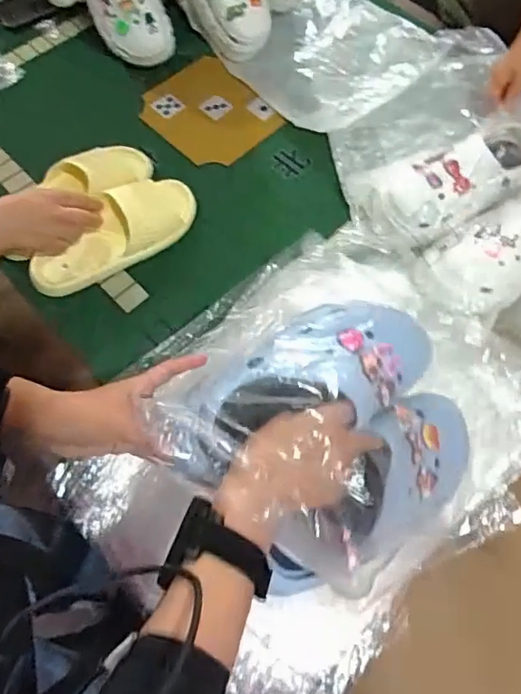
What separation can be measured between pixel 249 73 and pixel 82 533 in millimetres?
738

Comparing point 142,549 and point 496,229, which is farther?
point 496,229

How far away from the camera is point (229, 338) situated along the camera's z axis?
0.668 meters

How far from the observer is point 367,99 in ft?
2.752

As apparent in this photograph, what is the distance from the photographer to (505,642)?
2.214ft

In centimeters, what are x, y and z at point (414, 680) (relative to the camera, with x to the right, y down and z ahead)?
(17.0, 36.6, 67.4)

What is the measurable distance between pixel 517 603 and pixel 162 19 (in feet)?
3.075

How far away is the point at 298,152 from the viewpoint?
2.724ft

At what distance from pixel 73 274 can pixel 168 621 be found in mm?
492

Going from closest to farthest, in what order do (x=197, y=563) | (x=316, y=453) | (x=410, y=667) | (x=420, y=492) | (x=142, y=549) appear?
(x=197, y=563)
(x=316, y=453)
(x=420, y=492)
(x=142, y=549)
(x=410, y=667)

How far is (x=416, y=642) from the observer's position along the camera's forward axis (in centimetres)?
69.4

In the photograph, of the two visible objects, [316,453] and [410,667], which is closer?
[316,453]

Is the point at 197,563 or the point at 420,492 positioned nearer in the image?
the point at 197,563

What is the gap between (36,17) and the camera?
0.887m

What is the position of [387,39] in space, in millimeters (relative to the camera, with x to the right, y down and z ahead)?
(212, -521, 885)

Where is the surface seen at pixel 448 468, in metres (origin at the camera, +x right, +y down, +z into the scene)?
(0.175, 0.109, 0.542)

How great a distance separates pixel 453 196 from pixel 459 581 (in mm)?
477

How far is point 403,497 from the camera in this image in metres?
0.499

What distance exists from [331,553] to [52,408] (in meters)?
0.253

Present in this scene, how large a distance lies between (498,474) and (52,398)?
477 millimetres

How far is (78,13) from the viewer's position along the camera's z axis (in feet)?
2.873

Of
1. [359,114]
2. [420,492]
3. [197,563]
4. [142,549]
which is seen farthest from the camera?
[359,114]

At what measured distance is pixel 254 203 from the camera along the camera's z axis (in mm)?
834
